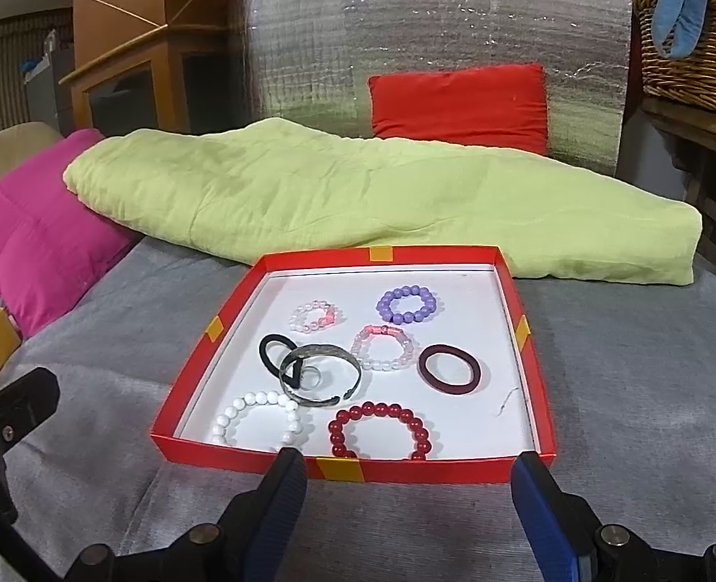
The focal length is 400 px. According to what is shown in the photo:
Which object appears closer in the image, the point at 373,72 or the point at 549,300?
the point at 549,300

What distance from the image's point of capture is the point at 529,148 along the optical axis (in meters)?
0.78

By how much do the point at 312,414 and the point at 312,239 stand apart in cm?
23.9

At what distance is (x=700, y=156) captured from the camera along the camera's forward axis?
703mm

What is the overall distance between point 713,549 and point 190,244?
1.822ft

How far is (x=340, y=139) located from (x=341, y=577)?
2.390 feet

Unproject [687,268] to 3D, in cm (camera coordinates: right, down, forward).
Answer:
(40.4, -4.6, 37.7)

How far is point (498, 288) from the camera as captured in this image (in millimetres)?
394

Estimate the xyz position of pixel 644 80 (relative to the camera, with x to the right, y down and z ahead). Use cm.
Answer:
(55.0, -45.7, 57.8)

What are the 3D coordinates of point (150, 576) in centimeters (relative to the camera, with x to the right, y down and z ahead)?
(-4.8, 5.8, 6.2)

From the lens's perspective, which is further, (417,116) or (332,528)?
(417,116)

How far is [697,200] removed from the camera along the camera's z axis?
764 millimetres

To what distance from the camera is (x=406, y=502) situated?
0.21m

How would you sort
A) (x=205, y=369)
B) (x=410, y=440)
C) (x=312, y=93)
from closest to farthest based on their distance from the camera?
1. (x=410, y=440)
2. (x=205, y=369)
3. (x=312, y=93)

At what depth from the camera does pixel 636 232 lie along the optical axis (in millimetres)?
377

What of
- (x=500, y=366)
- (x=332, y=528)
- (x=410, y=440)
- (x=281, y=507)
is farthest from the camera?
(x=500, y=366)

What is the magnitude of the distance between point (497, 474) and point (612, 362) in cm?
17.4

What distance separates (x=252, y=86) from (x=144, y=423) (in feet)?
3.23

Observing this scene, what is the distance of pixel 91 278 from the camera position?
1.715ft

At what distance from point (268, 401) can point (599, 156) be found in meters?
0.95

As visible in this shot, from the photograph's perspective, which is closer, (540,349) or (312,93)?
(540,349)

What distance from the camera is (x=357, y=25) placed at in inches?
33.53

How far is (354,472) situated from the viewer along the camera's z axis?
0.721 ft
